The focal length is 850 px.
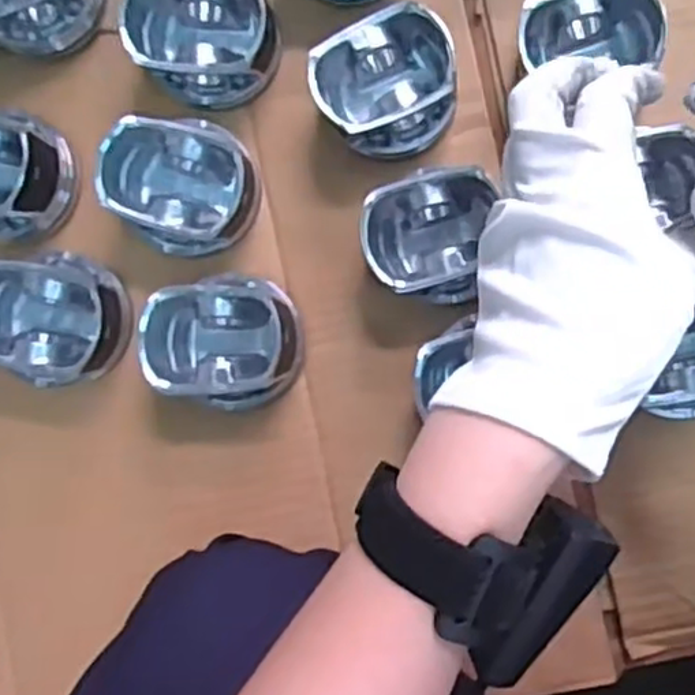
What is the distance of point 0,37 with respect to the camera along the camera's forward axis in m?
0.504

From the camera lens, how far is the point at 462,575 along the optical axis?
273 mm

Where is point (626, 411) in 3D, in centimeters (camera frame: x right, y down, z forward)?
(9.6, 2.2, 27.9)

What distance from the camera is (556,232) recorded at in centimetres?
28.6

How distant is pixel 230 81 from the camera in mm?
483

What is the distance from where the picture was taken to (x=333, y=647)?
284 millimetres

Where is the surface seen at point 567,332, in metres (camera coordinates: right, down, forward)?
(0.074, -0.005, 0.274)

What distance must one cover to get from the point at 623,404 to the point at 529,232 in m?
0.070

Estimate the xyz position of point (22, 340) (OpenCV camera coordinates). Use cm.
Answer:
(-16.9, -0.4, 48.6)

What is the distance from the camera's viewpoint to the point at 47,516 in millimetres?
531

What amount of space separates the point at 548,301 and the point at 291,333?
20.2 cm

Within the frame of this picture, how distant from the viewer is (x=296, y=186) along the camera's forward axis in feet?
1.618

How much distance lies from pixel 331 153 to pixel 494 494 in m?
0.271

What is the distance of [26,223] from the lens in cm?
50.9

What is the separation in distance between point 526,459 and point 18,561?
1.184ft

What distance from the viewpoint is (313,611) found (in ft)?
0.979
